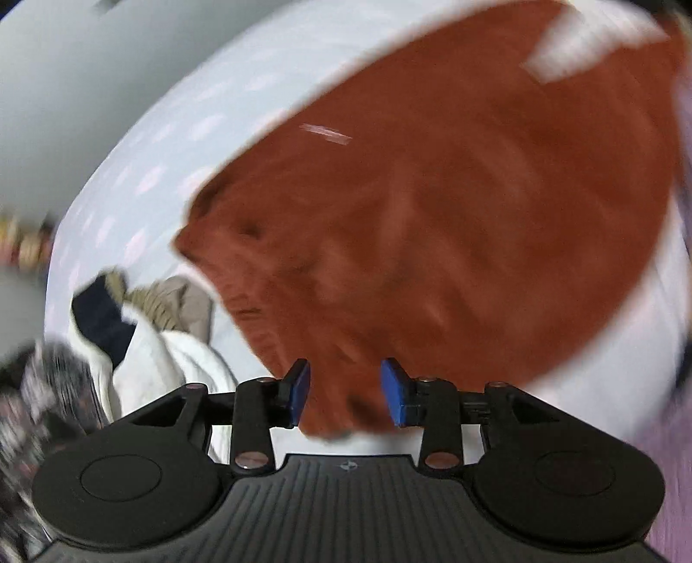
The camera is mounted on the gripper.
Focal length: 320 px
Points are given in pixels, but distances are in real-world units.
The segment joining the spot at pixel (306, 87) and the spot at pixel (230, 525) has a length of 50.3 centimetres.
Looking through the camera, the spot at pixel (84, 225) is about 54.9 centimetres away.
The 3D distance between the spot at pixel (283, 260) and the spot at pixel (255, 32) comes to 87.5 centimetres.
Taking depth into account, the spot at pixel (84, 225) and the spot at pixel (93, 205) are 5.9 centimetres apart.
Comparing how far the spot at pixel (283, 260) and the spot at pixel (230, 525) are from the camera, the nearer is the spot at pixel (230, 525).
